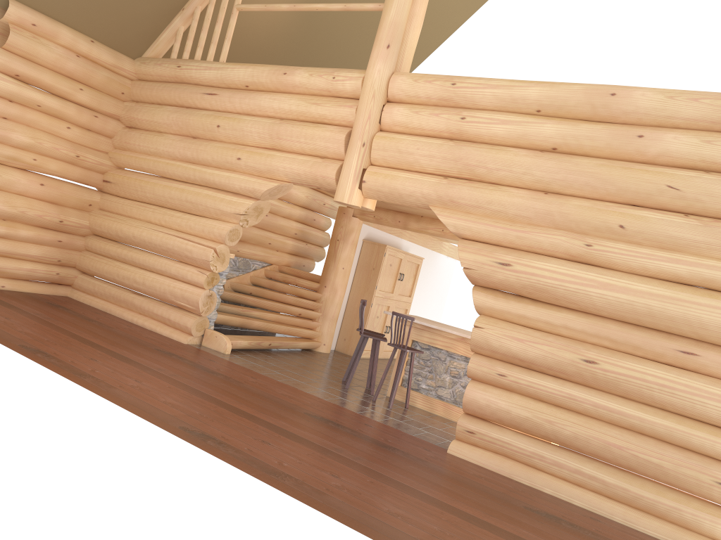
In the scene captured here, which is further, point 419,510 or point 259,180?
point 259,180

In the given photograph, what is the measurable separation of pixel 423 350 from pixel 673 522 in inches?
164

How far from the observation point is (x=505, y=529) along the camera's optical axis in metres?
5.16

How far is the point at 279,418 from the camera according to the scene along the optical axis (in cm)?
675

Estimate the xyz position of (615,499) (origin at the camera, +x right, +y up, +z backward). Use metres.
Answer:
(2.59, -2.34, -6.34)

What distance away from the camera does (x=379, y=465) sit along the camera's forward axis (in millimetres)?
6025

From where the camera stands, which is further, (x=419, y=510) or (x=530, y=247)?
(x=530, y=247)

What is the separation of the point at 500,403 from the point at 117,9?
8.66 meters

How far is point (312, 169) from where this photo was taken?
28.8 ft

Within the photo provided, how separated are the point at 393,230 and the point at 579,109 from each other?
7275mm

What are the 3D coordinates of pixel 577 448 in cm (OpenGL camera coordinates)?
(229, -189, -657)

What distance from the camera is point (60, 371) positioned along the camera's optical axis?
20.9ft

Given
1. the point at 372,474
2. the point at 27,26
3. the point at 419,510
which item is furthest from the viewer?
the point at 27,26

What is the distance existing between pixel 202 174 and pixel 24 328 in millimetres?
3503

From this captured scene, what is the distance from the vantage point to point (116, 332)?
29.8 ft

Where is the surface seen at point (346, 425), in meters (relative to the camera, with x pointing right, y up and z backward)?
(-0.17, -1.79, -7.21)

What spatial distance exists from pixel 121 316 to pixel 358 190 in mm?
4741

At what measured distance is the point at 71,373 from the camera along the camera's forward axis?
6404mm

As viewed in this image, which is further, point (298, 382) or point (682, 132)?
point (298, 382)

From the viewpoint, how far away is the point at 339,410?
7814 millimetres

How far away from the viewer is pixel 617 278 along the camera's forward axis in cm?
658

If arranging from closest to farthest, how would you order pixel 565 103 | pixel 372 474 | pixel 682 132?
1. pixel 372 474
2. pixel 682 132
3. pixel 565 103

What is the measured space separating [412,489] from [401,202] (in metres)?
3.83
